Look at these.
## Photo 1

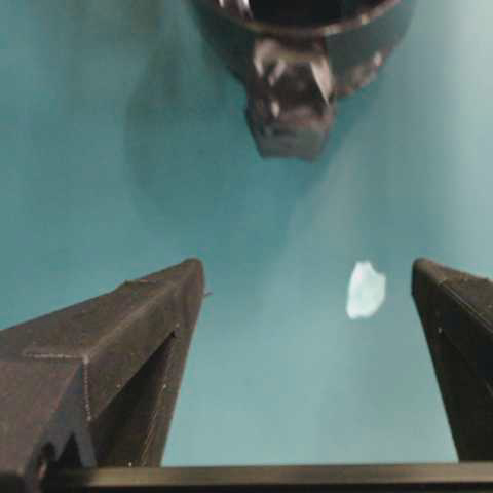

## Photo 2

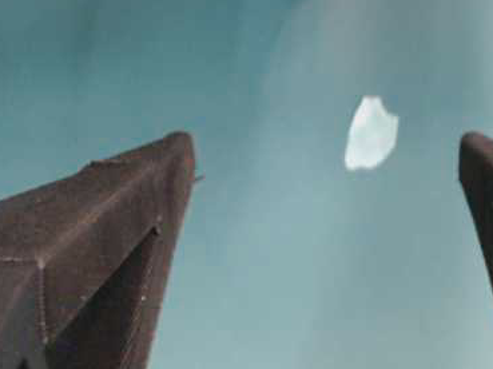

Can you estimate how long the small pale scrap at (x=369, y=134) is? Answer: Around 0.018 m long.
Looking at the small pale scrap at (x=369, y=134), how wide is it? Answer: About 0.012 m across.
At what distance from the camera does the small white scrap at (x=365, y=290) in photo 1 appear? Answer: About 0.210 m from the camera.
